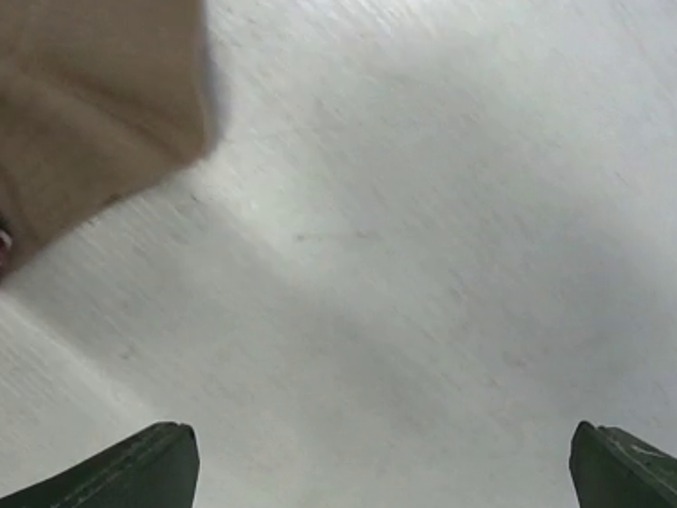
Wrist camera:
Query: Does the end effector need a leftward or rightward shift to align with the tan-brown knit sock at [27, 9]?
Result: It's left for the tan-brown knit sock at [27, 9].
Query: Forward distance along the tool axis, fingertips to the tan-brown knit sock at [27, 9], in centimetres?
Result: About 10.0 cm along the axis.
